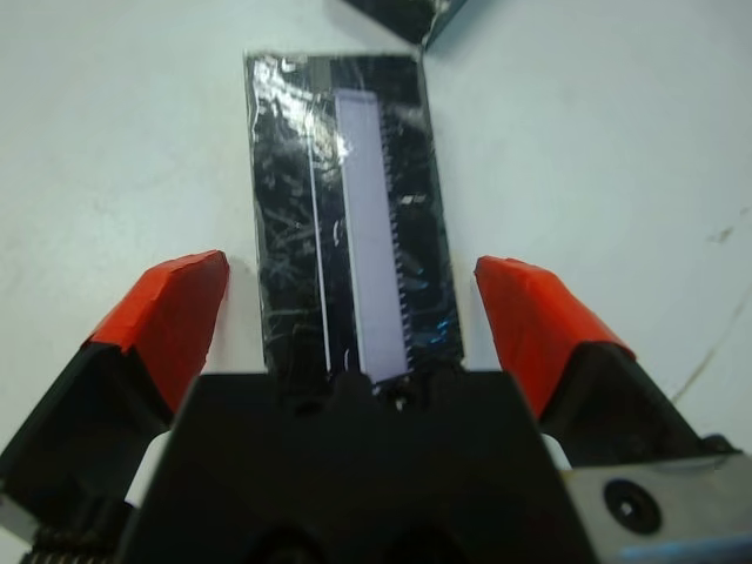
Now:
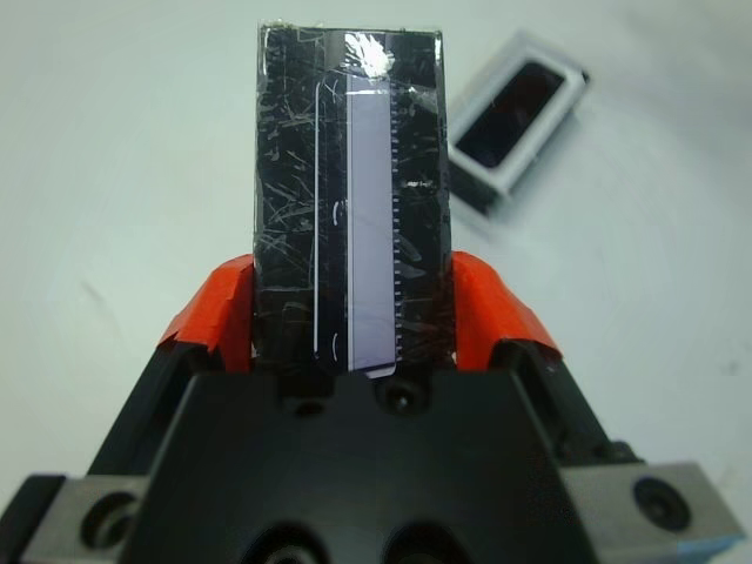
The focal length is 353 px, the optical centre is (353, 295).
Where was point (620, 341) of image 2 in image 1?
[600, 204]
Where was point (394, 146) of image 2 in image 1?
moved
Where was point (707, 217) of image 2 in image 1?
[721, 44]
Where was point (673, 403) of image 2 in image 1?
[660, 280]
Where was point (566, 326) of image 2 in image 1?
[531, 187]
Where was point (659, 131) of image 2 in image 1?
out of view
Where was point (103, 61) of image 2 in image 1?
out of view
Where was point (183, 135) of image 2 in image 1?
out of view
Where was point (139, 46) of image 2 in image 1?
out of view
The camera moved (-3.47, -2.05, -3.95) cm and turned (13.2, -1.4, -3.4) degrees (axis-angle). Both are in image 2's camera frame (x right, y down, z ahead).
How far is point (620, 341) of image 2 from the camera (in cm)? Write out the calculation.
Match in image 1: (600, 204)
Lens distortion: small
Without the rotation = (600, 204) rotated by (-13.2, 1.4, 3.4) degrees = (609, 301)
Shift in y = 301 - 341 = -40 px
Pixels from centre = 301 - 295 = 6 px
Depth = (focal length × move down - pixels from centre × move ahead) / shift = (353 × (-2.05) - 6 × (-3.95)) / (-40) = (-723.65 - (-23.7)) / (-40) = -699.95 / (-40) = 17.5 cm
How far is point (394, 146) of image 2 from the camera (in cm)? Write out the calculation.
Match in image 1: it moved, so can't triangulate
Depth by eye ≈ 11.1 cm
